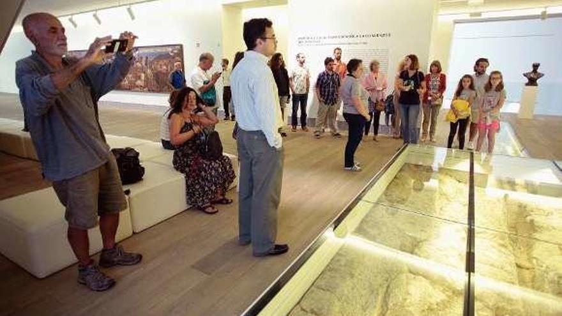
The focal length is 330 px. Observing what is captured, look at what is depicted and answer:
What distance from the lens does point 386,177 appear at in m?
2.57

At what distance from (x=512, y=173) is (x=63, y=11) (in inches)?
592

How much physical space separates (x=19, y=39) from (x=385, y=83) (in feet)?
66.4

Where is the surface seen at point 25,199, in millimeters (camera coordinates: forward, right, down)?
(2760, -2141, 348)

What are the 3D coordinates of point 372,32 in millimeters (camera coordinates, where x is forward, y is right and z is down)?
(7367, 2038, -2804)

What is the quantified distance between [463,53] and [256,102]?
15589mm

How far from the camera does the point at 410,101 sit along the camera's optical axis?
5605mm

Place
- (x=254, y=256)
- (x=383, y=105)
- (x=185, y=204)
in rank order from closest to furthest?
(x=254, y=256)
(x=185, y=204)
(x=383, y=105)

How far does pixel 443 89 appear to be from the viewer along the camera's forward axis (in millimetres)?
6535

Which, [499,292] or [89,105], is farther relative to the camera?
[89,105]

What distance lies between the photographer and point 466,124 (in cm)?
570

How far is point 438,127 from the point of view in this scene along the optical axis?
8.79 m

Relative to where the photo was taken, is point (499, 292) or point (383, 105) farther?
point (383, 105)

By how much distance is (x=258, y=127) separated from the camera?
2322 mm

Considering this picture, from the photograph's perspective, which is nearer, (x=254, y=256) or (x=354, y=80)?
(x=254, y=256)

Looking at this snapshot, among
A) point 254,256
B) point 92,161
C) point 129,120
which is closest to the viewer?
point 92,161

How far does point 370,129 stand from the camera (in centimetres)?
777

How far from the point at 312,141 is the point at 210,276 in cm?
480

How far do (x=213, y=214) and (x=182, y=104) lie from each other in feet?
3.82

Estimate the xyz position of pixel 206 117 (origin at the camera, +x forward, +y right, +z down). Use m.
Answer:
(3.45, -0.78, -0.43)

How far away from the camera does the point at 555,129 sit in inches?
328

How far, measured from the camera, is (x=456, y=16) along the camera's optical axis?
36.8 ft

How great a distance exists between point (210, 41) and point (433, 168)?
337 inches
